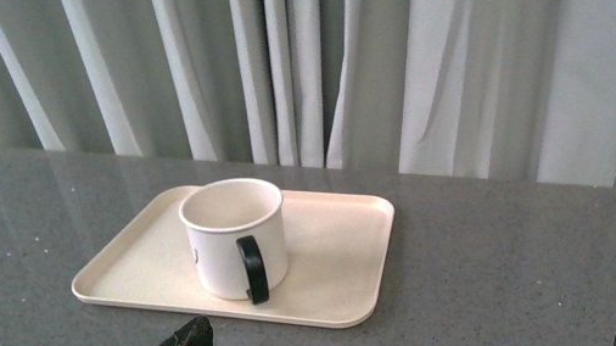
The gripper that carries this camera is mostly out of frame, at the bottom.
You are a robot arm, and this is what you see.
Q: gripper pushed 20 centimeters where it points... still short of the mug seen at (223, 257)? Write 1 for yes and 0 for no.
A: 1
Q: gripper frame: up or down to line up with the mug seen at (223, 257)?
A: down
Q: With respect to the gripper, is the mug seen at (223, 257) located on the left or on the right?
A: left
